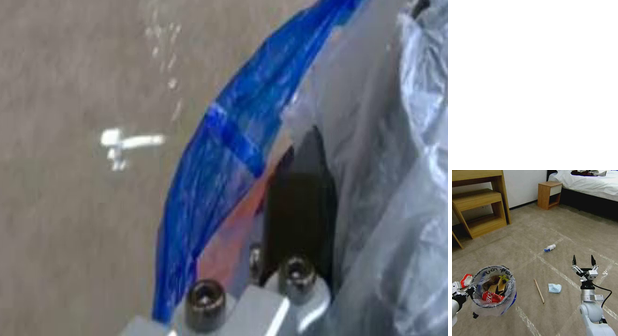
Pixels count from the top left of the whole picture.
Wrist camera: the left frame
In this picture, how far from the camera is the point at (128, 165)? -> Roughly 458 millimetres.
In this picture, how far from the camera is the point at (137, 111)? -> Roughly 477 millimetres.
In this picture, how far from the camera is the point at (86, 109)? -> Roughly 460 millimetres.
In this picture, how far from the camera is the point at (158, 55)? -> Roughly 505 millimetres.
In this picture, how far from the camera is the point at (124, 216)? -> Roughly 443 millimetres.
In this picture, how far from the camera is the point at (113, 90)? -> Roughly 476 millimetres.
